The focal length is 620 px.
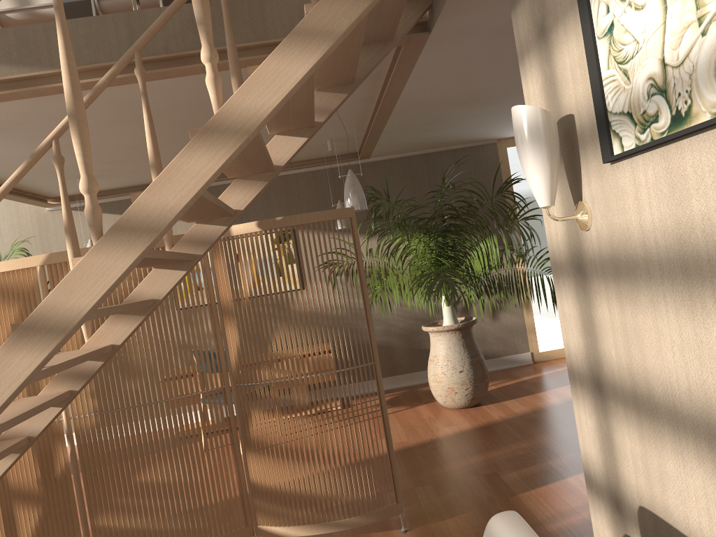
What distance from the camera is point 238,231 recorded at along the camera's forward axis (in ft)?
9.85

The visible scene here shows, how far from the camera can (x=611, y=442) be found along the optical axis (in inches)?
67.6

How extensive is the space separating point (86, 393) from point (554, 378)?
4.23 metres

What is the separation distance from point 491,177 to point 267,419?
4.33 meters

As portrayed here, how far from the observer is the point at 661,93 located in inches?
47.3

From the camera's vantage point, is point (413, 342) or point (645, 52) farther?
point (413, 342)

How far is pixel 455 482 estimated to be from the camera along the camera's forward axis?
3639mm

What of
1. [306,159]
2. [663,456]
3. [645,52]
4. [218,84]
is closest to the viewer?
[645,52]

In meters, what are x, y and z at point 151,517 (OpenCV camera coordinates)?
(-0.98, 1.18, 2.94)

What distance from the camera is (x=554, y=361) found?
6509 mm

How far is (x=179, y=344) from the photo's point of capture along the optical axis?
9.88 ft

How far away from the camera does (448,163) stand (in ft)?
21.4

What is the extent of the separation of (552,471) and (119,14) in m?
3.31

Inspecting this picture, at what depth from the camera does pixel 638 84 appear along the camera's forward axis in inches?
50.2

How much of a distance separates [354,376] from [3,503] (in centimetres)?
386

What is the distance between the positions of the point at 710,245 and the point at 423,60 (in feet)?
8.28

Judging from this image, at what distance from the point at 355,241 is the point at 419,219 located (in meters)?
2.46

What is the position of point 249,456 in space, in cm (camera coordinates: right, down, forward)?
(-54, 94, 310)

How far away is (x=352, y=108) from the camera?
4.51m

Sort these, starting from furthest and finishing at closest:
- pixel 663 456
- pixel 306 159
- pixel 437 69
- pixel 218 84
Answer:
pixel 306 159 → pixel 437 69 → pixel 218 84 → pixel 663 456

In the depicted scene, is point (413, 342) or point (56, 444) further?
point (413, 342)

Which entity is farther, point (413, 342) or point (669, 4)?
point (413, 342)

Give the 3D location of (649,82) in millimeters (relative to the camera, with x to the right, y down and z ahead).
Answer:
(580, -369, 1232)
